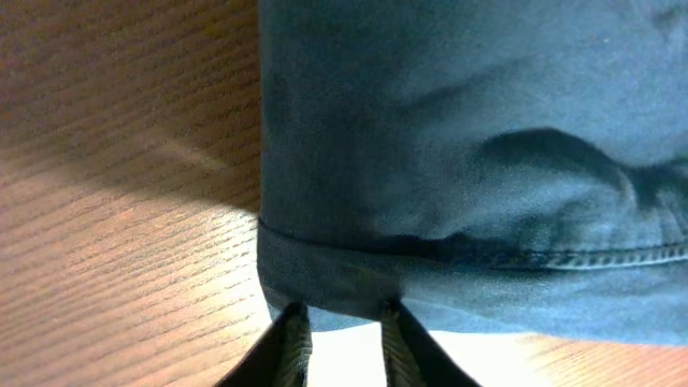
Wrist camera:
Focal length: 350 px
Q: Project the fingertip-to-navy cloth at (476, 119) vector onto the approach axis: how long is it?
A: 39 mm
Q: For pointing straight at the navy cloth, is the needed shift up or down in the camera frame?
A: up
Q: My fingers vs the navy cloth: how far apart, left to right?
A: right: 42 mm
